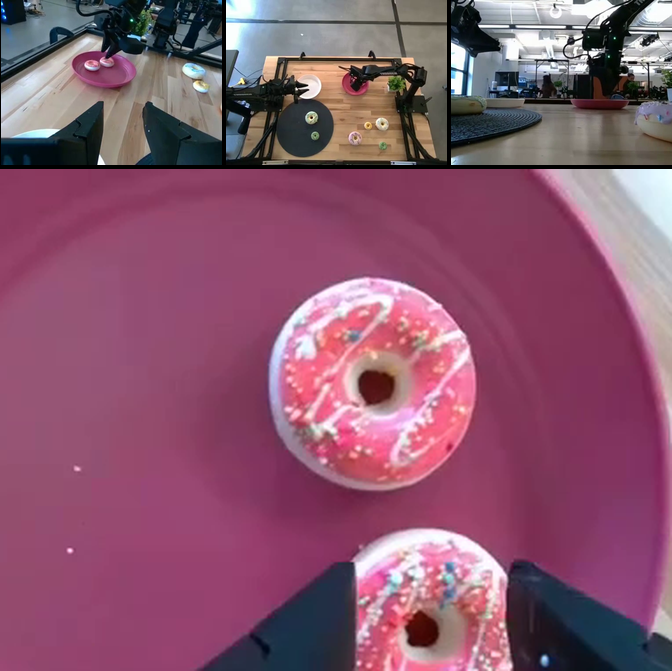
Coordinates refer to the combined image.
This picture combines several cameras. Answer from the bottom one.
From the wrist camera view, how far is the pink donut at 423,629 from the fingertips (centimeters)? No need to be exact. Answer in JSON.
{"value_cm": 4}

